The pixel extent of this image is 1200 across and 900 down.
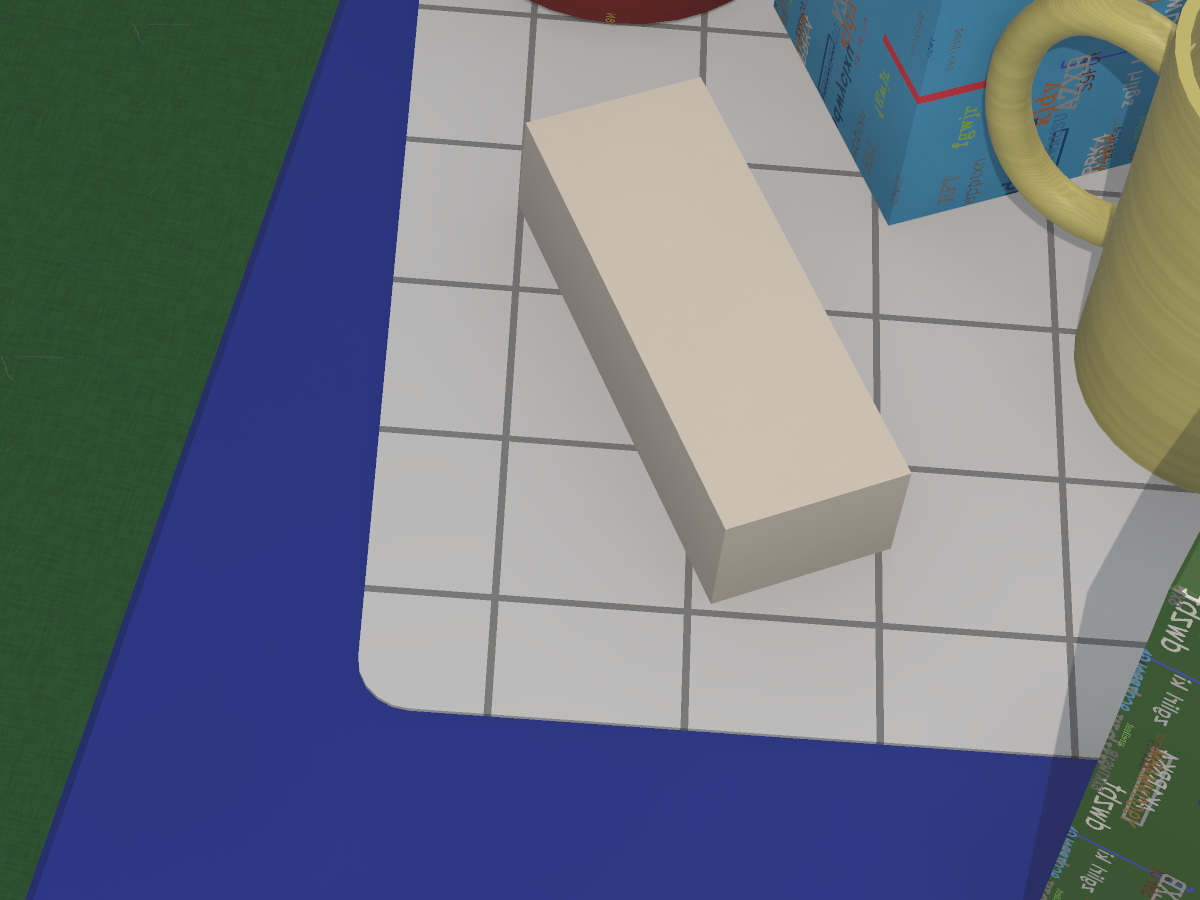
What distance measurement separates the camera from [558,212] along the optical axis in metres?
0.715

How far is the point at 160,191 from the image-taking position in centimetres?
170.4

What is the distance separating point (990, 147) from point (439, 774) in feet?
0.629

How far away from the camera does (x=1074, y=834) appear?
593mm

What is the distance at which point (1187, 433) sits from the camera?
2.295 ft

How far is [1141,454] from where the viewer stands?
0.714 meters

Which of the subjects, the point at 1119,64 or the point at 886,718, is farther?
the point at 1119,64

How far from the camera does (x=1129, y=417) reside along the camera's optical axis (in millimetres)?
709

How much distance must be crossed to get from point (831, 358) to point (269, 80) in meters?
1.097

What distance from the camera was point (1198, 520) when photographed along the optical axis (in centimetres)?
71.0

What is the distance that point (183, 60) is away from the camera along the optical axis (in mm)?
1754

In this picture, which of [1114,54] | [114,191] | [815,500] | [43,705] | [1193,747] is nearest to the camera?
[1193,747]

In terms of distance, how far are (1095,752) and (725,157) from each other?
15.1 centimetres

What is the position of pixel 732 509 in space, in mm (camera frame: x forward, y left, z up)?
(668, -27, -12)

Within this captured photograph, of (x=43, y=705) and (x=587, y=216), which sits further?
(x=43, y=705)

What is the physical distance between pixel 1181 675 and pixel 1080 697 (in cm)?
14.3

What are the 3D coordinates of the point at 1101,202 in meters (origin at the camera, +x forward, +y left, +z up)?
(0.720, -0.109, 0.054)
